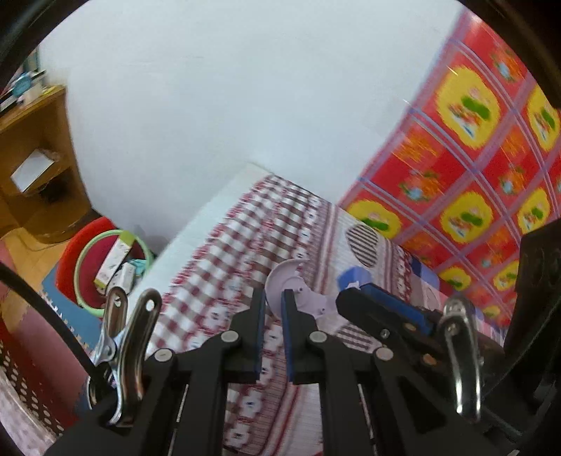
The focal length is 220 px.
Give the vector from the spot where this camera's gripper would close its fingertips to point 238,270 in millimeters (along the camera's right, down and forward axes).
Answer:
(-40, 1, 118)

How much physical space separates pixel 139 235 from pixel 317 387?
90.4cm

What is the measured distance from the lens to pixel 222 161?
15.92 inches

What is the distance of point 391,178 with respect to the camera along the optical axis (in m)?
0.30

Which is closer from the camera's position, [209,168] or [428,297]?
[428,297]

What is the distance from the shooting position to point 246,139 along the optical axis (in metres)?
0.35

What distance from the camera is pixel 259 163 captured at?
0.38m

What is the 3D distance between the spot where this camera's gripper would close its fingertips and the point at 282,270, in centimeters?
1.8

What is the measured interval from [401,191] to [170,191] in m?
0.54

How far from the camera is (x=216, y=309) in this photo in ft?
0.70

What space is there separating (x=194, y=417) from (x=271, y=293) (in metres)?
0.09

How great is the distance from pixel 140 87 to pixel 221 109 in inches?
8.85

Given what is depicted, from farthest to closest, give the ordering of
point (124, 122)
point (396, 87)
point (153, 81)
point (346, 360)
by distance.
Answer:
point (124, 122) → point (153, 81) → point (396, 87) → point (346, 360)

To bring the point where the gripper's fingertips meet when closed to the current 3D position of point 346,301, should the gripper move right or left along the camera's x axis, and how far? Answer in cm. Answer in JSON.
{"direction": "right", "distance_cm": 4.4}

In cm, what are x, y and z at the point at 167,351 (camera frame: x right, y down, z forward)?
(-3.9, 4.1, 6.5)

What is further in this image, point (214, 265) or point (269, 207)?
point (269, 207)

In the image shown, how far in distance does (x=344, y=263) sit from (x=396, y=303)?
0.19 meters

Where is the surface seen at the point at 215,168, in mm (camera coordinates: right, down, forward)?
(-118, -150, 423)

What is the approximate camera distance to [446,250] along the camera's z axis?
34.4 centimetres

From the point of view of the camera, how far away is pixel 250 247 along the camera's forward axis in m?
0.27

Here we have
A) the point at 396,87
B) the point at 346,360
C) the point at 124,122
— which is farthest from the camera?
the point at 124,122

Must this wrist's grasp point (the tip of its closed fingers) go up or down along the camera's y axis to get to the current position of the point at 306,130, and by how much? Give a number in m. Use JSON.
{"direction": "up", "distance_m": 0.207}

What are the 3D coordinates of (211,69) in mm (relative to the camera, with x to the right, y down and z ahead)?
(-101, -287, 267)

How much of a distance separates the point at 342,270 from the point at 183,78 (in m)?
0.43

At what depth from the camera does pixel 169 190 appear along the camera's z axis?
1.722 feet

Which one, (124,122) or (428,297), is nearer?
(428,297)

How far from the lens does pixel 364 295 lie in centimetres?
11.0
